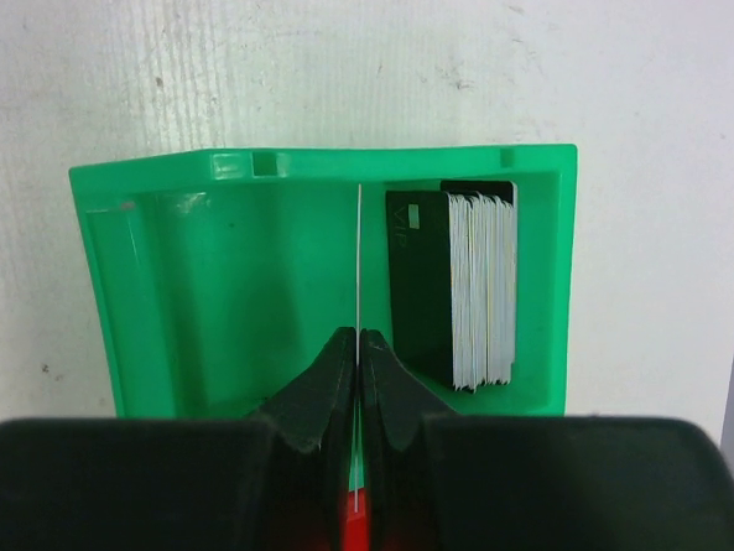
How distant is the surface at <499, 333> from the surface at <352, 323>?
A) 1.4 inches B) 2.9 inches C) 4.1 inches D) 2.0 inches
B
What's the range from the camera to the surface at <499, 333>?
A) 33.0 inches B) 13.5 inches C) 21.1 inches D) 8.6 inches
D
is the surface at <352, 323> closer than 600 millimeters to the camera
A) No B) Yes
B
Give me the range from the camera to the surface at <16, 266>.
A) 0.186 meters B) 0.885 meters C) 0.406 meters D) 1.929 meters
A
